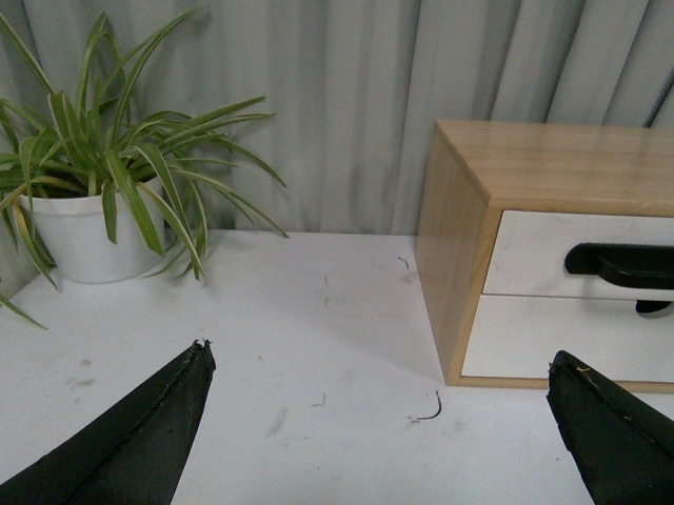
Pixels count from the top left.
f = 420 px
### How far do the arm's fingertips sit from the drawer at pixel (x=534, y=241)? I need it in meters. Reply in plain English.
Right now, the drawer at pixel (x=534, y=241) is 0.285 meters from the gripper tips.

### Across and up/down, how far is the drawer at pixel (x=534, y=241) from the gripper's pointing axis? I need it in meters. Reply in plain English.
Aligning the claw with the drawer at pixel (x=534, y=241) in the tool frame takes 0.152 meters right and 0.089 meters down.

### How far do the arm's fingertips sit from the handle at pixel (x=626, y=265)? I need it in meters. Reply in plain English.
Right now, the handle at pixel (x=626, y=265) is 0.320 meters from the gripper tips.

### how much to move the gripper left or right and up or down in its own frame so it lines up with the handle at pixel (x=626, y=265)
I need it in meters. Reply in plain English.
The sideways and vertical offset from the gripper's axis to the handle at pixel (x=626, y=265) is 0.222 meters right and 0.102 meters down.

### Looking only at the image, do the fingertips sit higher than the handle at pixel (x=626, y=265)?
No.

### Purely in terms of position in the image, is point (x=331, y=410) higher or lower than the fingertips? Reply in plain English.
In the image, point (x=331, y=410) appears lower than the fingertips.

